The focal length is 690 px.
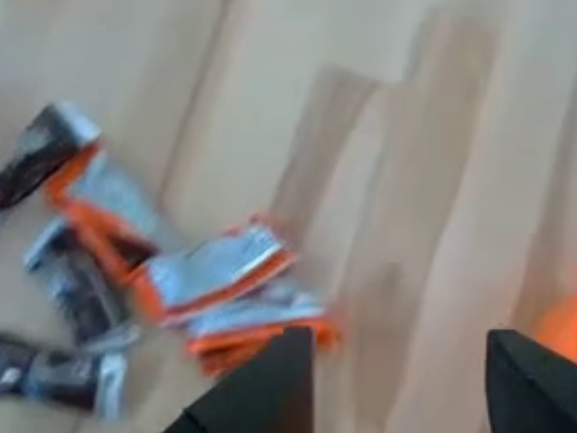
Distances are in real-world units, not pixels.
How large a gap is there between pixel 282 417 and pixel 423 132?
292 mm

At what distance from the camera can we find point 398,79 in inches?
14.03

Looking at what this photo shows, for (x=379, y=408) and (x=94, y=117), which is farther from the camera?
(x=94, y=117)

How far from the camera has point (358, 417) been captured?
32.9cm

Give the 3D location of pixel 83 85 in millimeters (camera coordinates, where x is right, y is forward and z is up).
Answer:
(-105, 364, 67)

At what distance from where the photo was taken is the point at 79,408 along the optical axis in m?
0.328

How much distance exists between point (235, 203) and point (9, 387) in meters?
0.139

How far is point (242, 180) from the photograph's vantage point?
35.1cm

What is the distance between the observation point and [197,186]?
0.352 meters

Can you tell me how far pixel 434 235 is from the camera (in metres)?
0.342

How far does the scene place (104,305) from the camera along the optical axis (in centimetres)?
33.0

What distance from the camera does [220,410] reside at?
0.076m

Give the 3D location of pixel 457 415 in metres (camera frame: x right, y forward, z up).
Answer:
(0.083, 0.326, -0.097)

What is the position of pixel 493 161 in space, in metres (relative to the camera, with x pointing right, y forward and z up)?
(0.106, 0.346, 0.028)

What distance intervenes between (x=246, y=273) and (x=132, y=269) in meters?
0.055

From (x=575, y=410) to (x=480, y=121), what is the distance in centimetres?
29.4

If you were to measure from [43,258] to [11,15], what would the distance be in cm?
13.2

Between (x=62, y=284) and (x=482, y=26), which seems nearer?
(x=62, y=284)

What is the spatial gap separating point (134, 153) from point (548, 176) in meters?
0.212

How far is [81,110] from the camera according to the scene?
0.362m

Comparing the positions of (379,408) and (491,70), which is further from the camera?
(491,70)
